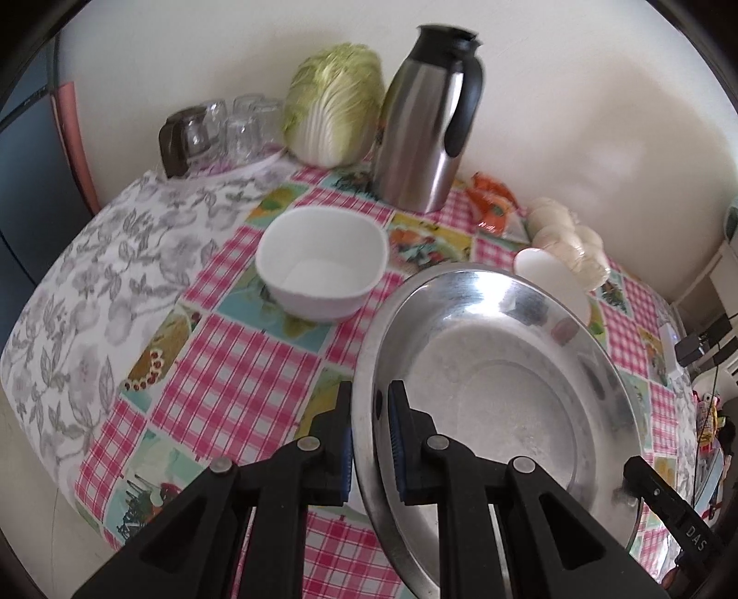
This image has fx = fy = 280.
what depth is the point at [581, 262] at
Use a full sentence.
In camera coordinates, the point at [581, 262] has a depth of 0.322 metres.

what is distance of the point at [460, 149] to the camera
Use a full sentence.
From the viewpoint of this photo, the point at [460, 149] is 0.258 metres away.

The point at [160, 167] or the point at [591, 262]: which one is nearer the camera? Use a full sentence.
The nearer to the camera, of the point at [160, 167] and the point at [591, 262], is the point at [591, 262].

